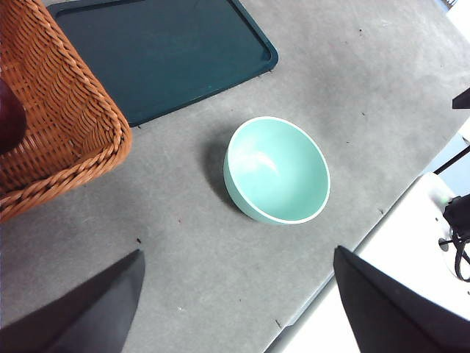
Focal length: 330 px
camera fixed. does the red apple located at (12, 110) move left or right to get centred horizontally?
Right.

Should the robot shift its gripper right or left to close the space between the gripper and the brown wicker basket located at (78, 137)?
Left.

